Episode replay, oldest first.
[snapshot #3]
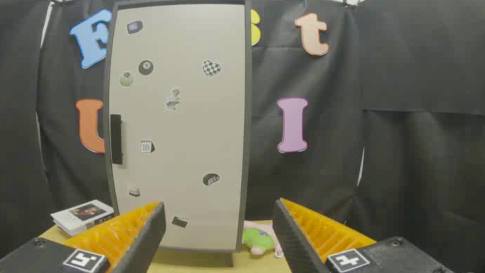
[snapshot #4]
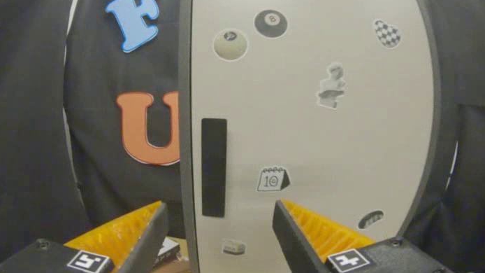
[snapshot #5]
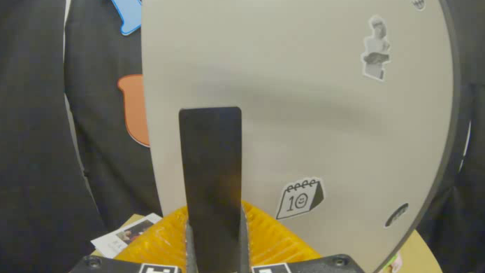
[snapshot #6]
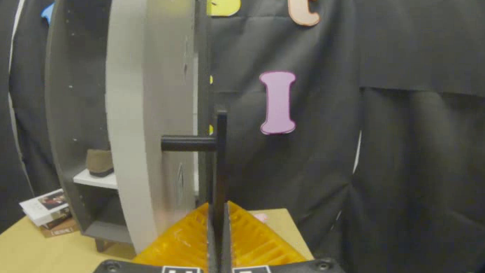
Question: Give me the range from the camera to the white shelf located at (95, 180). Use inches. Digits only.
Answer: 19.3

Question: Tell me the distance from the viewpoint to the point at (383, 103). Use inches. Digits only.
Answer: 36.6

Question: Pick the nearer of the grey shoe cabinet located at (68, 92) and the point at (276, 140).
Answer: grey shoe cabinet located at (68, 92)

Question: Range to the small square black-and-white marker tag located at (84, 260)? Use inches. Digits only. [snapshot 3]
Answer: 2.4

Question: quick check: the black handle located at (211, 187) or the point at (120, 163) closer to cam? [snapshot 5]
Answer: black handle located at (211, 187)

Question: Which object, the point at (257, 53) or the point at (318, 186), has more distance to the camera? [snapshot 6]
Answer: point at (318, 186)

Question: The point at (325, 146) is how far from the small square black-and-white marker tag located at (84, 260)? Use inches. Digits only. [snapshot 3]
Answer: 51.5

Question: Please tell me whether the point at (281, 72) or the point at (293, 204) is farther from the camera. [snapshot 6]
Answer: point at (293, 204)

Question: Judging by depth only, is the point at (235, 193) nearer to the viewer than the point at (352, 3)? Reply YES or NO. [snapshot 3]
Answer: YES

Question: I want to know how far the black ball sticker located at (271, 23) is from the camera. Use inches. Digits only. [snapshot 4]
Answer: 10.4

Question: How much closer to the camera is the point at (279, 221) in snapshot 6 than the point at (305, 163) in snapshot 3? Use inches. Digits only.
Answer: 14.4

